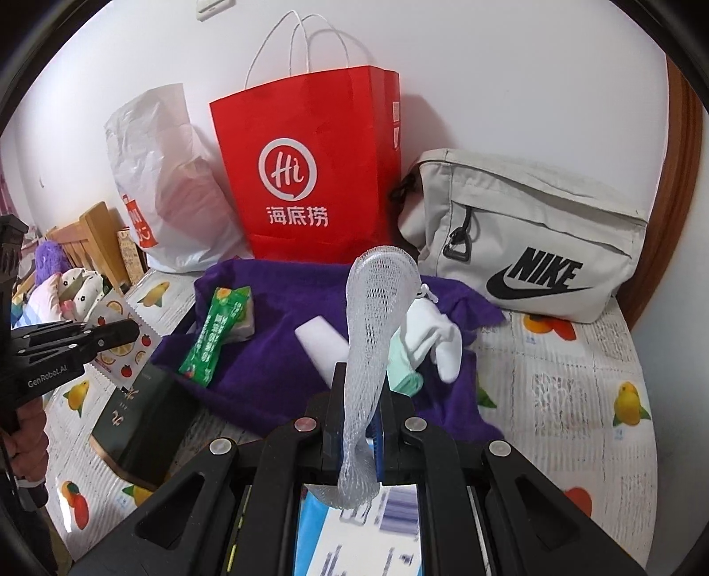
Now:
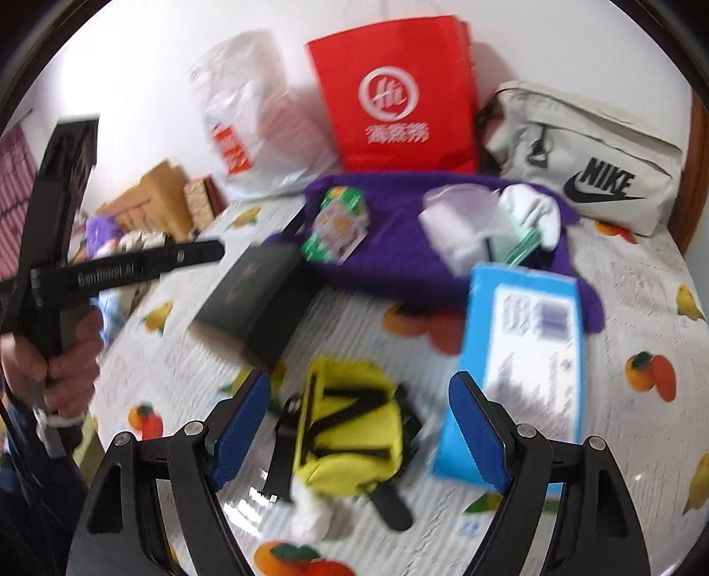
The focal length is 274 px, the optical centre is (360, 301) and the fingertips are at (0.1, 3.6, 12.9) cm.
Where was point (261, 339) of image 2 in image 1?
[143, 461]
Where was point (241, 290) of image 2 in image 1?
[123, 416]
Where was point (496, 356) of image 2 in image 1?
[324, 545]
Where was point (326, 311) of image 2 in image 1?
[204, 435]
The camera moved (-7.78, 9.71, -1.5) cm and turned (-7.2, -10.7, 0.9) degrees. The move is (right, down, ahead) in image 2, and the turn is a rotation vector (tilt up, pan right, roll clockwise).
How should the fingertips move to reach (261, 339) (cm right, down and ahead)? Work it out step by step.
Match in image 1: (143, 461)
Lens distortion: too large to triangulate
Depth by eye ≈ 22.1 cm
Right of the camera ≈ -8.4 cm
Down from the camera ≈ 3.2 cm
Offset = (right, down, depth) - fingertips = (-8.4, 3.2, 22.1) - (0.1, 3.6, 12.9) = (-8.5, -0.4, 9.2) cm
Is that point where the fingertips would close? no
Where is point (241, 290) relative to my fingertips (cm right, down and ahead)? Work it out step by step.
Match in image 1: (123, 416)
Lens distortion: too large to triangulate
Depth by eye ≈ 23.3 cm
Right of the camera ≈ -10.8 cm
Down from the camera ≈ -1.0 cm
Offset = (right, down, depth) - fingertips = (-10.8, -1.0, 23.3) - (0.1, 3.6, 12.9) = (-10.9, -4.6, 10.4) cm
Is that point where the fingertips would close? no
